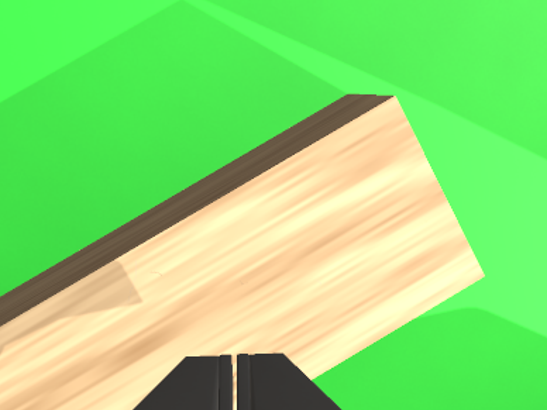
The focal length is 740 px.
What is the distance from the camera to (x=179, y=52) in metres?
0.190

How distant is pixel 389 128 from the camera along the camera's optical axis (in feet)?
0.538

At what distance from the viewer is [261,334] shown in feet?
0.545

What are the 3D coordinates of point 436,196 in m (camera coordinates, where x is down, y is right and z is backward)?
(-0.002, 0.037, -0.168)

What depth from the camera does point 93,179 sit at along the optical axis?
7.54 inches

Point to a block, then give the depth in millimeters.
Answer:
(189, 283), 161 millimeters

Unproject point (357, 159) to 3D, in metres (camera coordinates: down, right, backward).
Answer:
(-0.010, 0.019, -0.164)

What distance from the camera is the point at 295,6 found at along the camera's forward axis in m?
0.194

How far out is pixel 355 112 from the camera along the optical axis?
169 mm

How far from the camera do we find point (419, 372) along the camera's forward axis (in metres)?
0.217

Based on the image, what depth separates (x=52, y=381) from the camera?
15.9cm

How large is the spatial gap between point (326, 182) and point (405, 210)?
2.0cm
